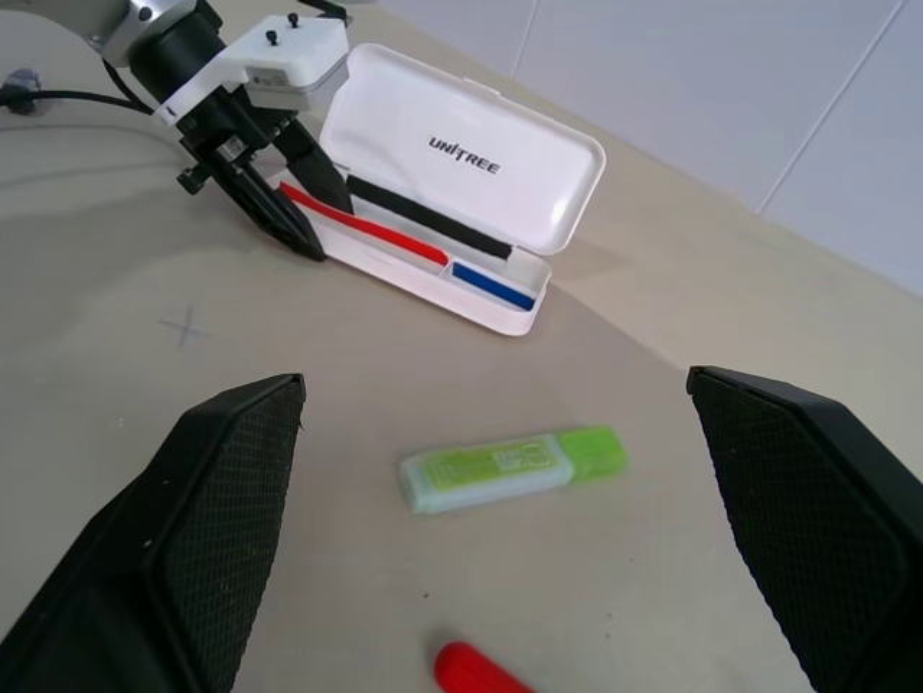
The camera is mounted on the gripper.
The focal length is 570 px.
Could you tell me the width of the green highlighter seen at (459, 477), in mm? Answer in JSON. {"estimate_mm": 26}
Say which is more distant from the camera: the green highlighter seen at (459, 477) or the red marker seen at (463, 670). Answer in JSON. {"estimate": "green highlighter"}
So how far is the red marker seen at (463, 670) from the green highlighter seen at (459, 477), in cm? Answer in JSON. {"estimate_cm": 8.0}
